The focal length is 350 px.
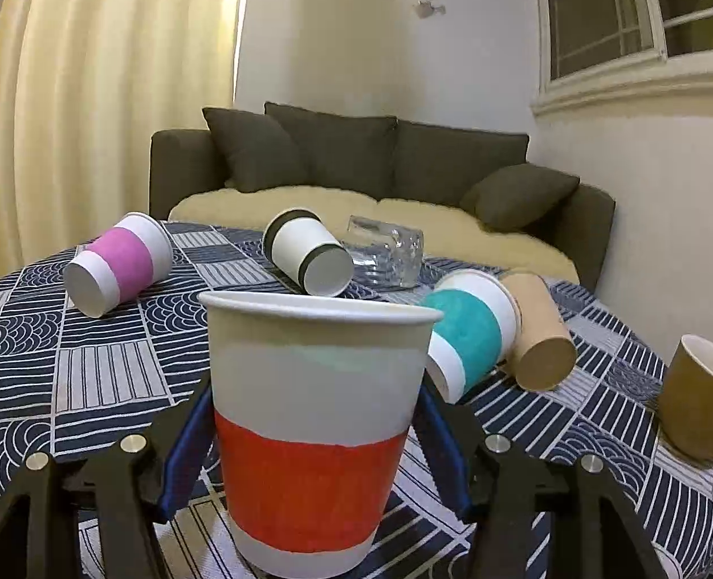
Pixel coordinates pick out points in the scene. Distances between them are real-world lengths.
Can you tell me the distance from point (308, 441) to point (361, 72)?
1.555m

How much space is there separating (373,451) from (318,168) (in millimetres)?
1257

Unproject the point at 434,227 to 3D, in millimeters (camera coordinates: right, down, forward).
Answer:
(207, -160, 895)

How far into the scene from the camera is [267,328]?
73mm

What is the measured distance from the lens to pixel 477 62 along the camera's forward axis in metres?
1.219

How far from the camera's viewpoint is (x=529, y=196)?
885 mm

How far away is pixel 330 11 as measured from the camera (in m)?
1.204

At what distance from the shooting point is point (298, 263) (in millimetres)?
321

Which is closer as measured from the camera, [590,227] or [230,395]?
[230,395]

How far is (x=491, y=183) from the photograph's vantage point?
1016 mm

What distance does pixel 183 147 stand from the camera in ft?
2.788

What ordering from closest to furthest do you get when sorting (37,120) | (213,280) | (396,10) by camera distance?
(213,280), (37,120), (396,10)

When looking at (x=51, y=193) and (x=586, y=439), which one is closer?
(x=586, y=439)

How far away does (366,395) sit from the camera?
0.079 meters

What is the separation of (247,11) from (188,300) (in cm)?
169.0

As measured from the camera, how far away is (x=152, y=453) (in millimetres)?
67

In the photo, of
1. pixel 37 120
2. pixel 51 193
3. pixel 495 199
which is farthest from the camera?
pixel 495 199

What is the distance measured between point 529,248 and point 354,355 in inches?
34.88

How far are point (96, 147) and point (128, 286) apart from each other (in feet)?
2.881

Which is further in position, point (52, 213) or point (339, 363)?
point (52, 213)

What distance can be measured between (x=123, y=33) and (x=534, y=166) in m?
1.364

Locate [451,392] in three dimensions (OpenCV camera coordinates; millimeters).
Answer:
(50, 53, 171)

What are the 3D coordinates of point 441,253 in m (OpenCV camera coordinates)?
(0.203, -0.085, 0.816)
